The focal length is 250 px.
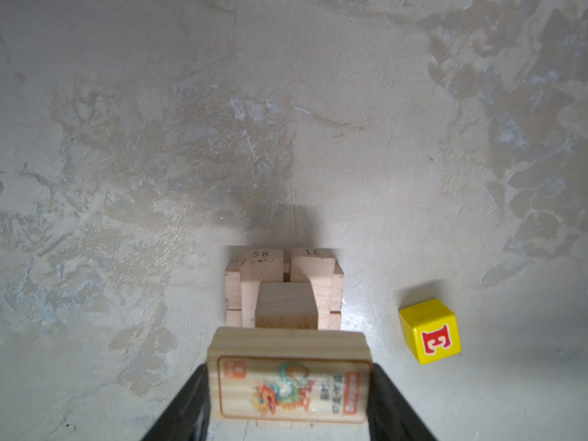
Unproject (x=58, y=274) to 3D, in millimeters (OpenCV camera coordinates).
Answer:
(-158, 34, 163)

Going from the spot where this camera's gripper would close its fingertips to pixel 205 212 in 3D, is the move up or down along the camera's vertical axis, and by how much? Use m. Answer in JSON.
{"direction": "up", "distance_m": 0.053}

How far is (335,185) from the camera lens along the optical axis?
159 millimetres

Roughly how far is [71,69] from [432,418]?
33.8 cm

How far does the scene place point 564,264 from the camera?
180 millimetres

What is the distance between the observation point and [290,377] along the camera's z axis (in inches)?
3.51

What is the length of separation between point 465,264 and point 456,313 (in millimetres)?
35

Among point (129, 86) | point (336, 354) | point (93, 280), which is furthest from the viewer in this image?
point (93, 280)

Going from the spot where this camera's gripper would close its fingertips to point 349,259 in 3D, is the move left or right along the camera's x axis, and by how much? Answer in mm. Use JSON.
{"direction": "right", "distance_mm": 40}

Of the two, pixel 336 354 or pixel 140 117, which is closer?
pixel 336 354

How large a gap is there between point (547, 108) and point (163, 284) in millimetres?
270

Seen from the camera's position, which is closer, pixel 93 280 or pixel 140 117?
pixel 140 117

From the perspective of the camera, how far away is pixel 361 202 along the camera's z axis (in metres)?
0.16

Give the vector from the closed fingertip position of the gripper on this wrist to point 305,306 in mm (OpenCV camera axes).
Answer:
(8, -11, 22)

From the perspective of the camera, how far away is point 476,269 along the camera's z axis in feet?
0.58

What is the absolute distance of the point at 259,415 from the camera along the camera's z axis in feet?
0.30

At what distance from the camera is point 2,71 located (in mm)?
136

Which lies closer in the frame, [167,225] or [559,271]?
[167,225]

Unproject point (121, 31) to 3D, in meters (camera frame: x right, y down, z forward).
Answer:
(-0.098, -0.100, 0.135)

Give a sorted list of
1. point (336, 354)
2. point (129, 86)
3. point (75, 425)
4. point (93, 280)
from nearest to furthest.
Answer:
point (336, 354) < point (129, 86) < point (93, 280) < point (75, 425)

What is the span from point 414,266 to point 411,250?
0.01 metres

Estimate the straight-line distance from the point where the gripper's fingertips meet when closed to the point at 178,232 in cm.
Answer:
10.6

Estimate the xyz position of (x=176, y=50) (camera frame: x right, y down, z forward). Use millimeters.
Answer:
(-68, -92, 138)

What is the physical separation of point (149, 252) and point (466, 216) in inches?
8.40

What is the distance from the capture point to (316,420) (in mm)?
90

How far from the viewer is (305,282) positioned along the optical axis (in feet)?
0.46

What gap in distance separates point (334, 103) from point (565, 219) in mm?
175
